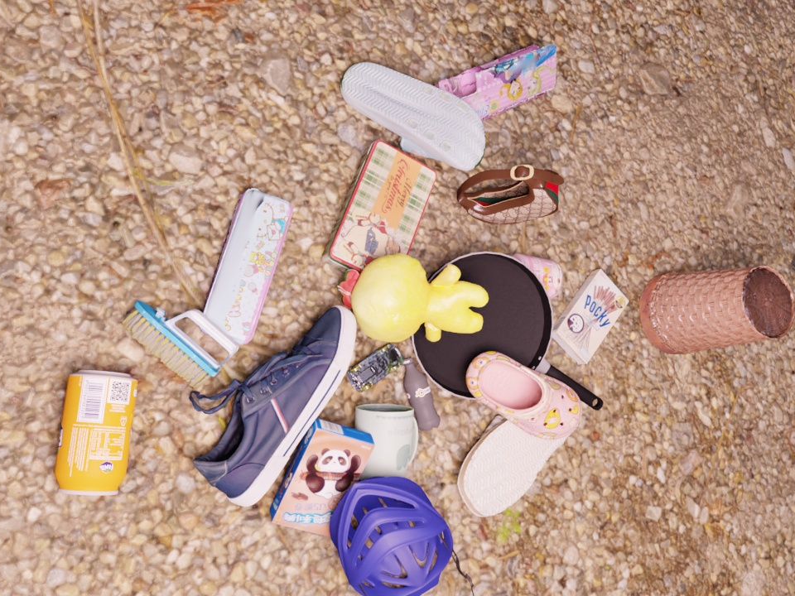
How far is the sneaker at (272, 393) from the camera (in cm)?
99.8
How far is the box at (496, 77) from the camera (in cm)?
124.4
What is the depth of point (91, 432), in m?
0.871
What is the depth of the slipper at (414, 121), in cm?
116.9
